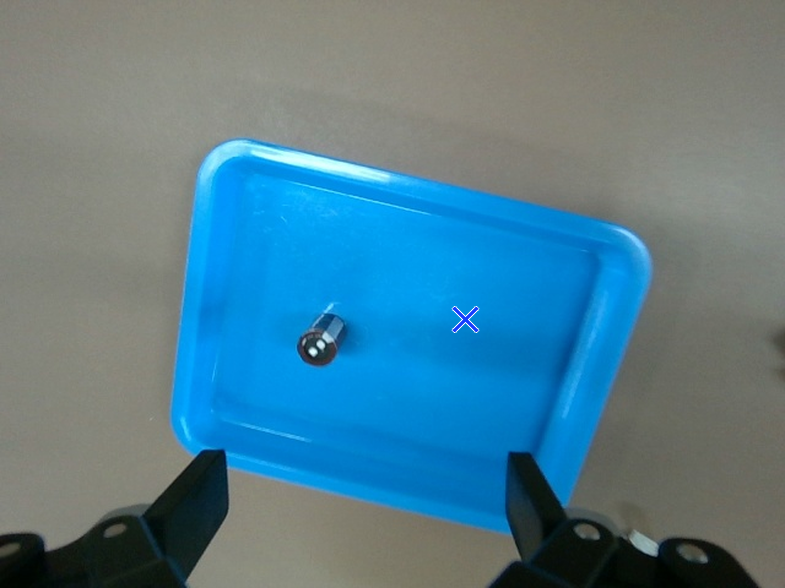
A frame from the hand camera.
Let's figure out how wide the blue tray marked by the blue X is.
33.4 centimetres
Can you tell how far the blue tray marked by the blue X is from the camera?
38.3 centimetres
